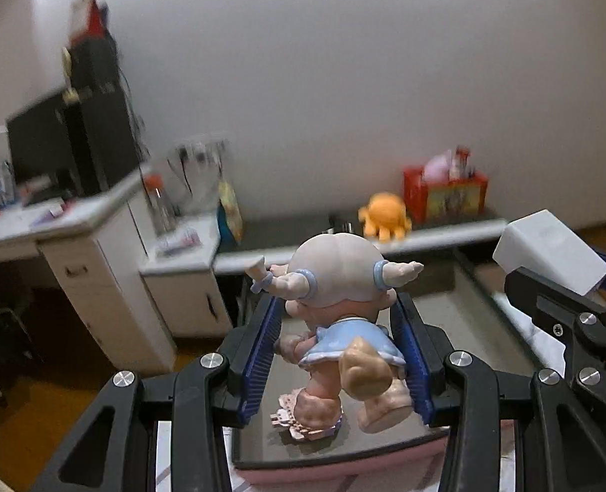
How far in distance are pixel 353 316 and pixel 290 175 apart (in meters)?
1.212

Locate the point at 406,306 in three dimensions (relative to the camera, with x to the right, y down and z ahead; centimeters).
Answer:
(3.5, 2.2, 10.1)

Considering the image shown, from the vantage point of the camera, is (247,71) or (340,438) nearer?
(340,438)

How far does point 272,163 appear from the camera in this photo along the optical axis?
4.067ft

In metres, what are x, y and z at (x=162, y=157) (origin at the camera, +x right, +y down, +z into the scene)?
(-0.615, -0.366, 1.192)

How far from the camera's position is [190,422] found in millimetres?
57

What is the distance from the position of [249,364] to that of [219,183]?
1253 millimetres

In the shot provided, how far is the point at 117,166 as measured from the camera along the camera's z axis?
989 mm

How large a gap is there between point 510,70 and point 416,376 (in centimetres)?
155.9

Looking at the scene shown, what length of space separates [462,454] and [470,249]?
1183mm

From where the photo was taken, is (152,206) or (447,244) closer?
(447,244)

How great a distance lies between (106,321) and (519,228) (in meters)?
1.247

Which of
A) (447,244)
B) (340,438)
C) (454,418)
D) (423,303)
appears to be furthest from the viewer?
(447,244)

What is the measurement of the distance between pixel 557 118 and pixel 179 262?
1930mm

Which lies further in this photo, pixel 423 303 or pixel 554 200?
pixel 554 200

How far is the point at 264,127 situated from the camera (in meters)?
1.160

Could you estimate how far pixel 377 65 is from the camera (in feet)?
3.397

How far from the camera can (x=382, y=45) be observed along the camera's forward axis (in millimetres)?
992

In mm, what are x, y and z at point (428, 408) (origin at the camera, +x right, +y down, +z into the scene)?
(30, 41, 64)

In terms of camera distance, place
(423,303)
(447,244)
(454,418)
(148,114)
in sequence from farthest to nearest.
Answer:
(148,114) > (447,244) > (423,303) > (454,418)

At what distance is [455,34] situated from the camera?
0.947 meters

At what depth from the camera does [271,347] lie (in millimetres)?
107

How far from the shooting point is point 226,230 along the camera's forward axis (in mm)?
1173
